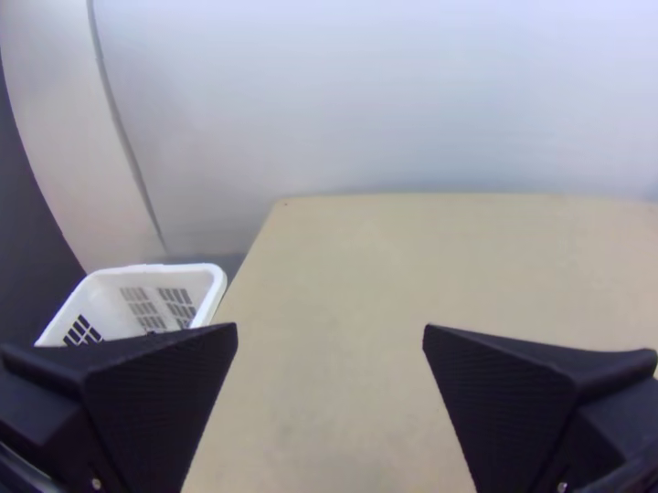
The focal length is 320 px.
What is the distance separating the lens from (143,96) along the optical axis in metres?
0.560

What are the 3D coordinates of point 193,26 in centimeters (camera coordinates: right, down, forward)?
(-26.2, -42.7, 46.0)

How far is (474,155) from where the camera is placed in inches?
22.32

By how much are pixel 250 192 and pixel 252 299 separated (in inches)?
12.99

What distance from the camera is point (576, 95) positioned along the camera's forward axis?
1.444 ft

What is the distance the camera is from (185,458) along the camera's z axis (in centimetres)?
6.5

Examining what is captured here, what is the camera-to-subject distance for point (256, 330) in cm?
38.1

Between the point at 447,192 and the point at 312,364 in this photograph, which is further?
the point at 447,192

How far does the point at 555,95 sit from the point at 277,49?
54.8 centimetres

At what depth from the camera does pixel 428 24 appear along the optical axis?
0.432 metres

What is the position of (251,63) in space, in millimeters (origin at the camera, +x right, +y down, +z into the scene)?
(-145, -346, 511)

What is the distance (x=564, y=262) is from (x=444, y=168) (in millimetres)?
305

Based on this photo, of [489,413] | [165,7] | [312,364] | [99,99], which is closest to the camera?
[489,413]

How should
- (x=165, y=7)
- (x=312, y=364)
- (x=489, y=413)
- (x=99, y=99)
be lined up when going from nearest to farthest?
(x=489, y=413), (x=312, y=364), (x=165, y=7), (x=99, y=99)

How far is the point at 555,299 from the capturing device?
0.336m

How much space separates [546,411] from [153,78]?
2.478 feet

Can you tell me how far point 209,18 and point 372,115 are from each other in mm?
372

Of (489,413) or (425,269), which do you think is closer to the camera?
(489,413)

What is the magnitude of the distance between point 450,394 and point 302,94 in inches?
22.54

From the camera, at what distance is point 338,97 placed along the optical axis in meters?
0.540

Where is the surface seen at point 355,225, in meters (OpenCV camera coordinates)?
(0.046, -0.036, 0.543)

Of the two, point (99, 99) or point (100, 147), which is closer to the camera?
point (99, 99)

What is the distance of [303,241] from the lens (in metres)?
0.526
